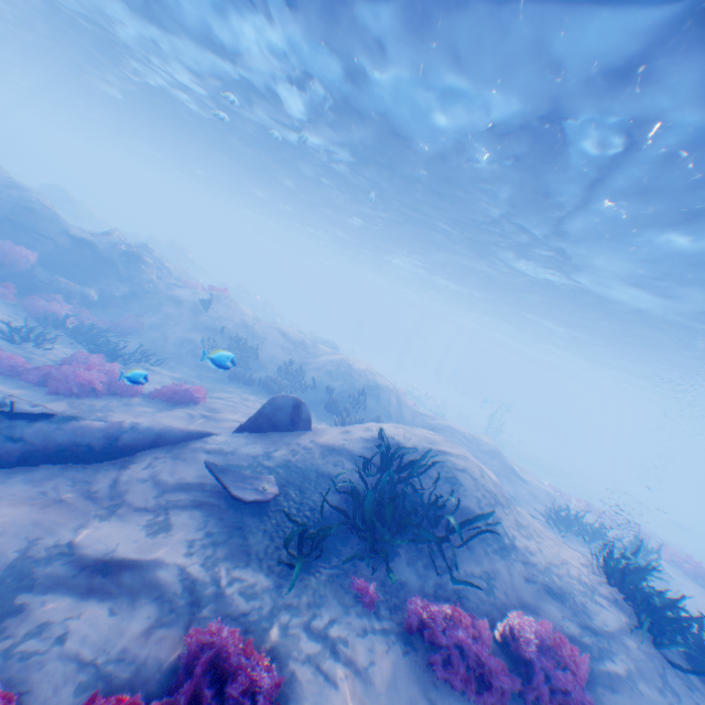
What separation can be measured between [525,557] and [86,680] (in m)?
6.85

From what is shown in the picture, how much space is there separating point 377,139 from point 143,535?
16.4 m

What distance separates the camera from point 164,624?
4.10 m

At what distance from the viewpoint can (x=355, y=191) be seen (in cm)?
2305

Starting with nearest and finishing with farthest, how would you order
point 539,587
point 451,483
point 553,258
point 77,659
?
point 77,659, point 539,587, point 451,483, point 553,258

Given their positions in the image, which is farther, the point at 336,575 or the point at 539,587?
the point at 539,587

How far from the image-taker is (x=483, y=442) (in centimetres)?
1709

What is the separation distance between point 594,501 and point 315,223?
1513 inches

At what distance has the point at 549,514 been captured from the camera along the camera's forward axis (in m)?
13.8

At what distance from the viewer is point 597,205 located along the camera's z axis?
13.0 metres

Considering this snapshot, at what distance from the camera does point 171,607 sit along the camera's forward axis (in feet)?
14.0

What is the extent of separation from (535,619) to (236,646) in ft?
15.8

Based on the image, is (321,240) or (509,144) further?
(321,240)

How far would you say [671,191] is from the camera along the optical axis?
10672 millimetres

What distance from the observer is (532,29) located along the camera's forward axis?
25.9 ft

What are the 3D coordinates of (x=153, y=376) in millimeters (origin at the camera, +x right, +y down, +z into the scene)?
(-7439, 886, 13188)

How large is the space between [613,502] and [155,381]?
39.4 meters

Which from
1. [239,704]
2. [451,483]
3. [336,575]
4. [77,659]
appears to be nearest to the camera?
[239,704]

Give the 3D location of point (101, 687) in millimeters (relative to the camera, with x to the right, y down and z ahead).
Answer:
(-2370, 3172, 3334)

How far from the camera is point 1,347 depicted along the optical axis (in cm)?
1064

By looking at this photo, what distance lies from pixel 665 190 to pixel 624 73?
464 cm

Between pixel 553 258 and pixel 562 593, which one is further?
pixel 553 258

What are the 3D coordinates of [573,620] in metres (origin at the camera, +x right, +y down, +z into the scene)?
(3.69, 4.48, 5.88)
